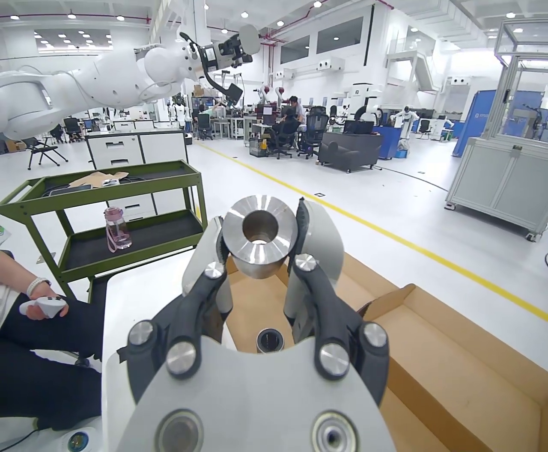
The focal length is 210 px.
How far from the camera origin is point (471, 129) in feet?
11.996

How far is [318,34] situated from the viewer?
564.3cm

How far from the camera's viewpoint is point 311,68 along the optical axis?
5903 mm

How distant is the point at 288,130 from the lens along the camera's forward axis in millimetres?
4400

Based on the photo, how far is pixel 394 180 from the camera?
9.830ft

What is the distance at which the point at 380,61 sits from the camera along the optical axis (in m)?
4.649

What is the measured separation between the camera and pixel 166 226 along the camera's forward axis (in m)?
1.207

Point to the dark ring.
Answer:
(270, 340)

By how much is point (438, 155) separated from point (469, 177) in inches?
123.52

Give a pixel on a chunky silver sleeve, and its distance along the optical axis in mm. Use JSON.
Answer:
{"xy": [274, 252], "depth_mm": 104}

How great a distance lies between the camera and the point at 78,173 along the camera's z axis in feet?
3.072

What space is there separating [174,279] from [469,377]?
70.3 centimetres

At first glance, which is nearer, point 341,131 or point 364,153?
point 364,153

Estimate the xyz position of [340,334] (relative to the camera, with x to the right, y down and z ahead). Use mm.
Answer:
(23, 38, 63)

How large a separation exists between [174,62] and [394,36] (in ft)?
20.591

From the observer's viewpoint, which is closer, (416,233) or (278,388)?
(278,388)

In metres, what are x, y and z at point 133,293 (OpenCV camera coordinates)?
(-0.367, 0.215, 0.552)

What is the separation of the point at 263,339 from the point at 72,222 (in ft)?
8.278

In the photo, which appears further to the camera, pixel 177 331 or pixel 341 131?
pixel 341 131
